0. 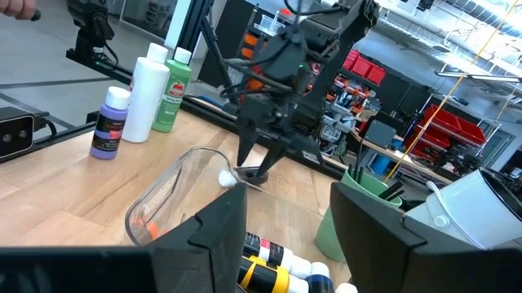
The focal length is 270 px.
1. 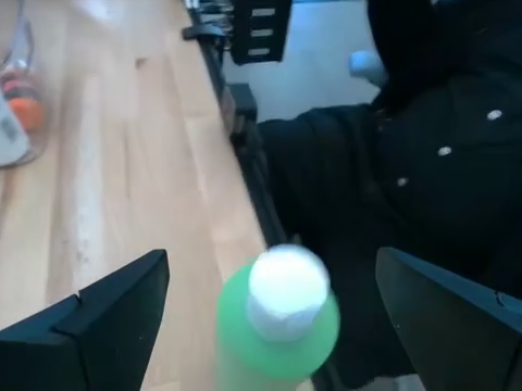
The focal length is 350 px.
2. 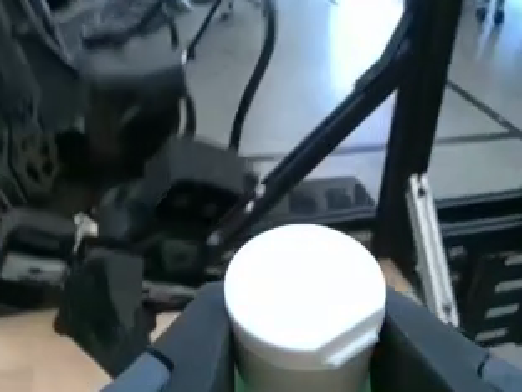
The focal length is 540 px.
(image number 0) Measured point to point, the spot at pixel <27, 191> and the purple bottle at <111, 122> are 11.9 centimeters apart.
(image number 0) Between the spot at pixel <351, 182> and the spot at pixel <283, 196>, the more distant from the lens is the spot at pixel <283, 196>.
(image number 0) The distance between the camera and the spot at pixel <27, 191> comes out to 27.0 centimeters.
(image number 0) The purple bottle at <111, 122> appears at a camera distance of 34.9 centimeters.
